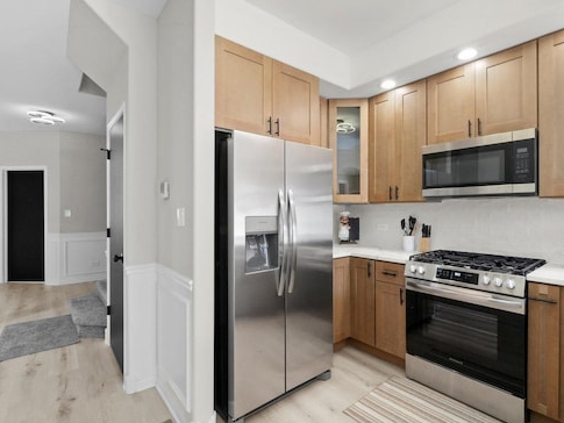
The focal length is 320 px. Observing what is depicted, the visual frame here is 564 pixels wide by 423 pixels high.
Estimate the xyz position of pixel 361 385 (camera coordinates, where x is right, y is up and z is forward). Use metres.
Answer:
(0.61, -1.33, 2.44)

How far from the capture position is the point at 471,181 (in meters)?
2.33

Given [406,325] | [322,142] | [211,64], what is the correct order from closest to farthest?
1. [211,64]
2. [406,325]
3. [322,142]

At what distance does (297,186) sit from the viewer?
2288 mm

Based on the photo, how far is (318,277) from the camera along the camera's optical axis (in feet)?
7.96

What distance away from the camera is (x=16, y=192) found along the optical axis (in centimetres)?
638

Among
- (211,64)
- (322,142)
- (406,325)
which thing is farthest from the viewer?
(322,142)

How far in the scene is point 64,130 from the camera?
6016 millimetres

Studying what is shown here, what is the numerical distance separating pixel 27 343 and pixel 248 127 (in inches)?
127

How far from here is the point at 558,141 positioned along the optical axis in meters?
1.92

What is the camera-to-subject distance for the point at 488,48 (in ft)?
7.12

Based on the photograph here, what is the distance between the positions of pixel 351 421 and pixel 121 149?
8.53 ft

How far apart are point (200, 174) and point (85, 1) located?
1.46 metres

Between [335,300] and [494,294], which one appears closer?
[494,294]

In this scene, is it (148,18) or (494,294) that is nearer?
(494,294)

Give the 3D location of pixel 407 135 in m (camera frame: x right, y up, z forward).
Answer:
(1.13, 0.68, 2.81)

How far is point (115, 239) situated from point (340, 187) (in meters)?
2.10

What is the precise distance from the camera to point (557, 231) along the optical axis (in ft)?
7.10

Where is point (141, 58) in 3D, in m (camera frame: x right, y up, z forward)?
(-1.01, 1.11, 2.46)

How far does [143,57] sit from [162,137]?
2.02ft

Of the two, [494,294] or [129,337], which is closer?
[494,294]

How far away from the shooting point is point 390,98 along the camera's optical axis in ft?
9.73

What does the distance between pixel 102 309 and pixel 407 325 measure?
12.5 feet
